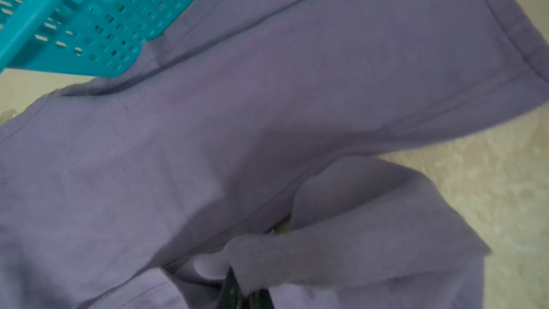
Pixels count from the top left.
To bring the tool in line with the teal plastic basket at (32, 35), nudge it left.
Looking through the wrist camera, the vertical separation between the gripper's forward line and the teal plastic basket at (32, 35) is 9 centimetres up.
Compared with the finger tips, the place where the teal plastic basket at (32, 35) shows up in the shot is higher.
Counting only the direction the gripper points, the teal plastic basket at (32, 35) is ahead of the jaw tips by 7 centimetres.
